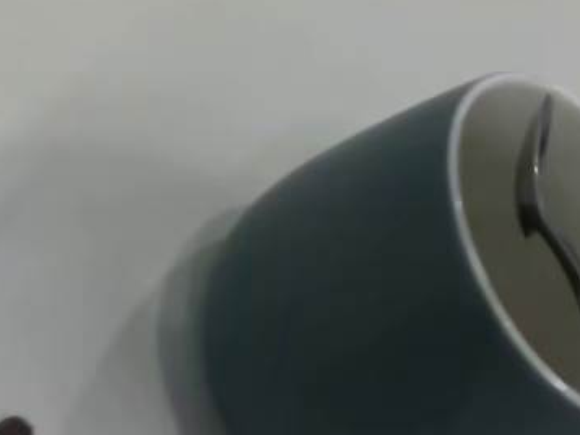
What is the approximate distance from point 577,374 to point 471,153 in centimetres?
5.7

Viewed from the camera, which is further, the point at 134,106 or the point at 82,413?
the point at 134,106

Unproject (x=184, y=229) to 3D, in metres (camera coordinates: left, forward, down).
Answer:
(0.028, 0.264, 0.003)

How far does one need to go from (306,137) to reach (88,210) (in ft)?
0.287

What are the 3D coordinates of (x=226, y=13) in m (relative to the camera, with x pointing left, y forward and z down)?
(0.020, 0.313, -0.063)

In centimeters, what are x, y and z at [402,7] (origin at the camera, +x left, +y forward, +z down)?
(-4.2, 37.8, -7.9)

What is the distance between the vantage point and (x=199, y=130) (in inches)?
11.17

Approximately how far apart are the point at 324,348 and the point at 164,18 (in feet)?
0.423

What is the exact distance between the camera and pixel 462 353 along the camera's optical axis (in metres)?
0.189

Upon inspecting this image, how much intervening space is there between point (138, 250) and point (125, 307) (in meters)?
0.017

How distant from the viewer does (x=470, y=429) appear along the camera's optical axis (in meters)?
0.198

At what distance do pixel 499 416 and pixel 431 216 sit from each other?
0.137ft

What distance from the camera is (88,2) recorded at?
278 mm

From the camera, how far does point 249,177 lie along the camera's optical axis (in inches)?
11.33

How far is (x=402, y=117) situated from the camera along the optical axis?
0.218 m

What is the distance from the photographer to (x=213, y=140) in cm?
28.5

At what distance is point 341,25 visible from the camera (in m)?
0.349

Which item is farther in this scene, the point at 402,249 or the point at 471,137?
the point at 471,137

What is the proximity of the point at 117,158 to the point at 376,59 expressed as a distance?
4.95 inches

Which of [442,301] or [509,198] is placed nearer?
[442,301]

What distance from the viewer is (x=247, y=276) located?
226 millimetres

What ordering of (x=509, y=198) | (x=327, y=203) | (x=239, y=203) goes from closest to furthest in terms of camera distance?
(x=327, y=203) → (x=509, y=198) → (x=239, y=203)

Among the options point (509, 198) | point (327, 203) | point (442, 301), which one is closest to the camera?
point (442, 301)
